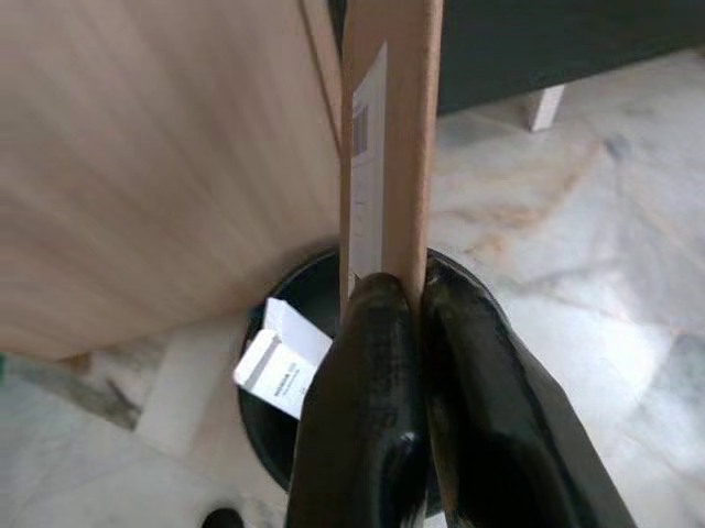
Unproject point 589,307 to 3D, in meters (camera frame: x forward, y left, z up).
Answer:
(0.723, -0.386, -0.080)

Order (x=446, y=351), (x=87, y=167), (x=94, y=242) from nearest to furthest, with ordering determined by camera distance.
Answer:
(x=446, y=351), (x=87, y=167), (x=94, y=242)

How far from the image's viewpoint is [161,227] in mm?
447

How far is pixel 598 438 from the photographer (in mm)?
649

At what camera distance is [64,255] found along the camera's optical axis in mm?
450

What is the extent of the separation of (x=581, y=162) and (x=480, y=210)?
0.216 metres

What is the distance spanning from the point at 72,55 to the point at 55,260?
10.34 inches

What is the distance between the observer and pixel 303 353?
50.1 cm

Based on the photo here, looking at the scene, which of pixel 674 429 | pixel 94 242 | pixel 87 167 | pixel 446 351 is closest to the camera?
pixel 446 351

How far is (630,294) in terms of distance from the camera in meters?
0.724

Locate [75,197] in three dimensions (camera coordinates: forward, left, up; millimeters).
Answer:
(376, 234, 51)

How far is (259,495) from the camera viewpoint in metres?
0.672

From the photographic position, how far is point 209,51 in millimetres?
284

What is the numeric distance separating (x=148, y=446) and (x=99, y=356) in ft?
0.653

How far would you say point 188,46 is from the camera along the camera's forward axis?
0.277m

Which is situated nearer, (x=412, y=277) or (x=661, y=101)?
(x=412, y=277)

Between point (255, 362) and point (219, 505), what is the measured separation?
14.76 inches

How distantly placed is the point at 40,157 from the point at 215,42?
16.4 cm

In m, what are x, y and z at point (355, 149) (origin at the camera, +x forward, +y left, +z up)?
(0.178, -0.001, 0.044)

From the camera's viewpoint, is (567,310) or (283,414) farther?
(567,310)

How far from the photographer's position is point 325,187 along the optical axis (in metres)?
0.458

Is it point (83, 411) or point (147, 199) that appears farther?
point (83, 411)

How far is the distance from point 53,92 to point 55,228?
16.8 cm
